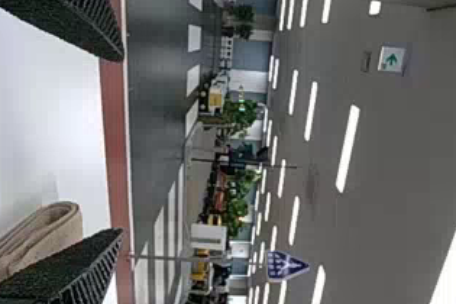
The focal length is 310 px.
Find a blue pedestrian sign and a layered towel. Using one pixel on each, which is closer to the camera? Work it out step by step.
Blue pedestrian sign: at (287, 267), depth ≈ 351.1 cm
Layered towel: at (48, 230), depth ≈ 39.7 cm
Compare the depths: 39.7 < 351.1
Closer to the camera: layered towel
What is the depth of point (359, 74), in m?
4.322
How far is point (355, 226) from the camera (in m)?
4.102
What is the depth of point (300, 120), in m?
7.636
